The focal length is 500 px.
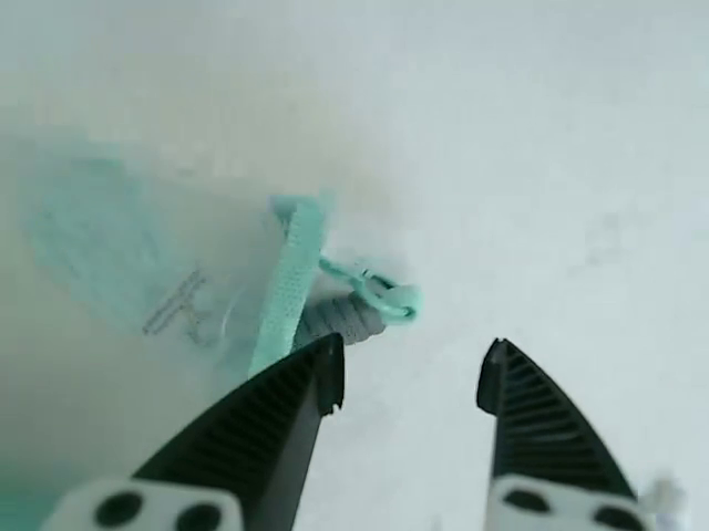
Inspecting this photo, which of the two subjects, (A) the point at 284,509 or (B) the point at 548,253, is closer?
(A) the point at 284,509

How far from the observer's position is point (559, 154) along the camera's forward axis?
18.8 cm

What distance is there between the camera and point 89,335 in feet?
0.543

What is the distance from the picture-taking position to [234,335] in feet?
0.570

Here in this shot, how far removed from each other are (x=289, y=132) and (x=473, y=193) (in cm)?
7.0

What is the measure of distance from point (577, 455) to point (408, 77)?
5.28 inches

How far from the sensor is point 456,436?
19.2 centimetres

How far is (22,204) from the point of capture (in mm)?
159

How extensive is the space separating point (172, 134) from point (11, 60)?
0.051 m

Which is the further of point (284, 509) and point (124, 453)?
point (124, 453)

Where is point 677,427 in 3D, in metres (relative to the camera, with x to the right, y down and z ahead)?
(0.131, 0.068, 0.210)

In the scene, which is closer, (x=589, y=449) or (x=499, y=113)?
(x=589, y=449)

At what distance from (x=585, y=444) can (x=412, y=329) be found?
0.099 meters

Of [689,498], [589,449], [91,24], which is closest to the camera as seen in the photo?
[589,449]

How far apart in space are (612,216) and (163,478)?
0.180 metres

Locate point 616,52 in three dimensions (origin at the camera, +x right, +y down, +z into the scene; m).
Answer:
(0.094, -0.080, 0.187)

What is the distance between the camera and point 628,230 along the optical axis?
19.7 cm

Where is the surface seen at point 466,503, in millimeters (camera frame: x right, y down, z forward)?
(40, 93, 195)

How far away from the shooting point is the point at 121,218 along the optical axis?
0.164m

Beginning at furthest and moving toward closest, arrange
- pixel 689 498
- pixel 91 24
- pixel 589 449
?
pixel 689 498 → pixel 91 24 → pixel 589 449

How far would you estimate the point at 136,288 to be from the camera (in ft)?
0.547

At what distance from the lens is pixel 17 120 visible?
15.5 centimetres

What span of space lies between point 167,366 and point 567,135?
166 millimetres
